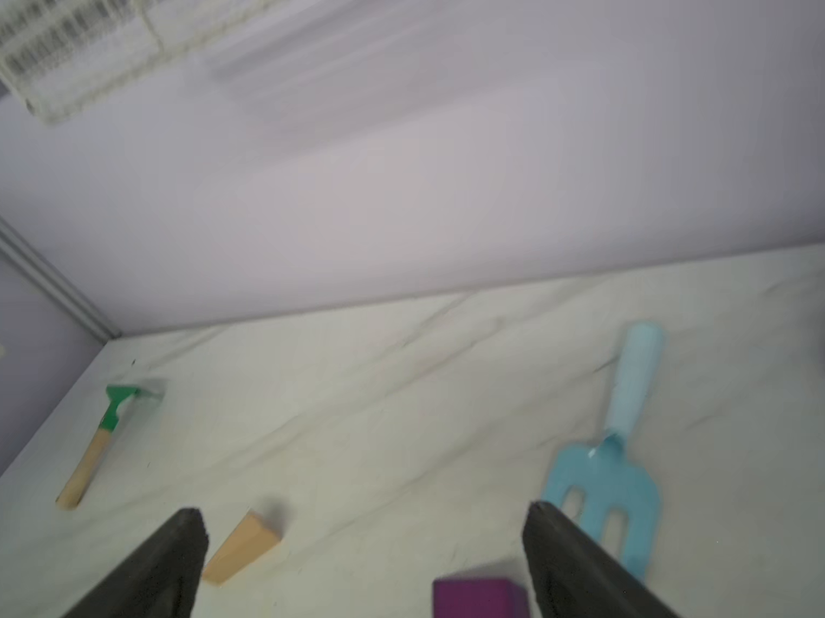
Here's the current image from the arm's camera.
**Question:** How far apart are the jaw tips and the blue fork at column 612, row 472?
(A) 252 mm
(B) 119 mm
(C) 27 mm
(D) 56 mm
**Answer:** A

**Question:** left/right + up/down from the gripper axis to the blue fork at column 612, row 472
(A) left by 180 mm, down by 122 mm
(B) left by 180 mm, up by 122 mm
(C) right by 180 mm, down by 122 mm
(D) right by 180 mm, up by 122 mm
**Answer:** C

